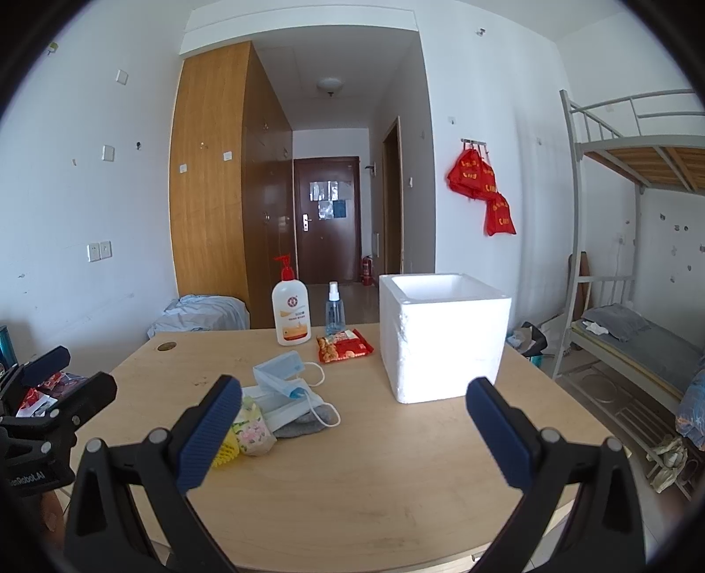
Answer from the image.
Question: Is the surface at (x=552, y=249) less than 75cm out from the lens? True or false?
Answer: false

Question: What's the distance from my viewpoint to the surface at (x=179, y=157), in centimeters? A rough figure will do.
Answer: 142cm

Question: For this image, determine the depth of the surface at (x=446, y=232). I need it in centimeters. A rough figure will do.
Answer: 165cm

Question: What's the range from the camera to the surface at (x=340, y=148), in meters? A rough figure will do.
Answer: 3.76m

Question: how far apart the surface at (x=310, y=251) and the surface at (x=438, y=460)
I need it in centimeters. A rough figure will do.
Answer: 408cm

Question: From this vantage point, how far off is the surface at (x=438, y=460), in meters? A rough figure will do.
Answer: 0.27m

